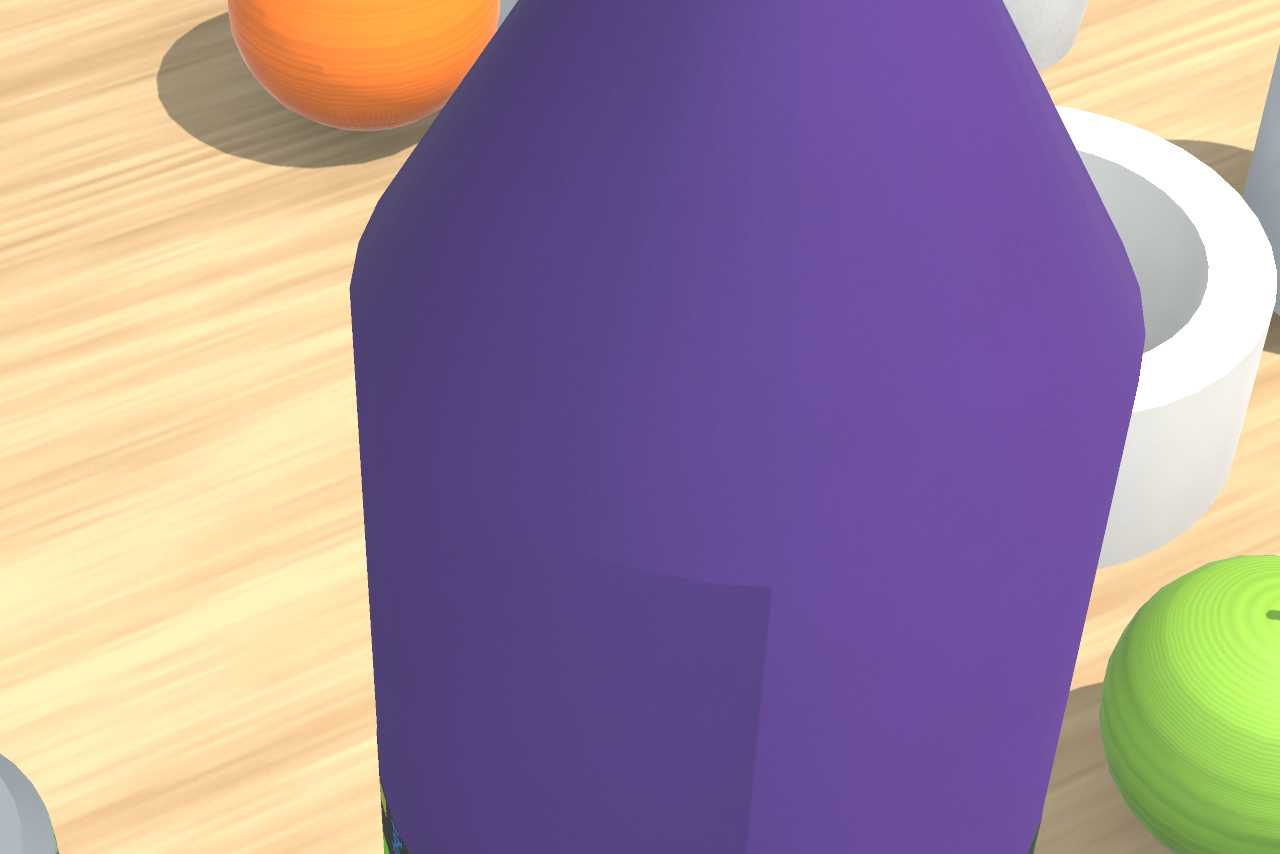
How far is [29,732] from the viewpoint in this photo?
0.542 m

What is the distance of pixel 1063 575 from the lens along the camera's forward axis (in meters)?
0.288

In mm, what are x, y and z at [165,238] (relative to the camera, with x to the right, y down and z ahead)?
(-116, -46, 651)

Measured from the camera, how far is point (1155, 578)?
0.581 metres

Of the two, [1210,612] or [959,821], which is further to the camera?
[1210,612]

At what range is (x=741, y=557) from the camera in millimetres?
264

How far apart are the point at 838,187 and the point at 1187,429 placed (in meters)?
0.324

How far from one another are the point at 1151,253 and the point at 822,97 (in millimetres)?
376

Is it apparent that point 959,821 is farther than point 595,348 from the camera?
Yes

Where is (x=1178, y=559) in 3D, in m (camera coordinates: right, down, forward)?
(0.118, 0.029, 0.586)

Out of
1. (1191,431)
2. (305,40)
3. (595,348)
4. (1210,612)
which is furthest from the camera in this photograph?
(305,40)

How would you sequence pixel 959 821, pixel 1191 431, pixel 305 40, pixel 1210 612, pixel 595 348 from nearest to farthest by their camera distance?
pixel 595 348 < pixel 959 821 < pixel 1210 612 < pixel 1191 431 < pixel 305 40

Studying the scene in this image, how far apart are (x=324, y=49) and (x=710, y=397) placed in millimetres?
402

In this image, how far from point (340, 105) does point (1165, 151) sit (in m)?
0.200

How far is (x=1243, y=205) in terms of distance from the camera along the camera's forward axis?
0.598m

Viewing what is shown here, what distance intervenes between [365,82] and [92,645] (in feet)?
0.540

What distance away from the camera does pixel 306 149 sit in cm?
67.7

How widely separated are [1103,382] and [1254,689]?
22.5 cm

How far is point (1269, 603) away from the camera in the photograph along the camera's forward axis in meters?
0.498

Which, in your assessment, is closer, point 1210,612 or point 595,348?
point 595,348

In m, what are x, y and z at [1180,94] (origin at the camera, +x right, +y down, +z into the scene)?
(0.143, -0.088, 0.705)

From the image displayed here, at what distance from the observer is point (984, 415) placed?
0.874 ft

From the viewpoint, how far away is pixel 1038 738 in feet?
1.025
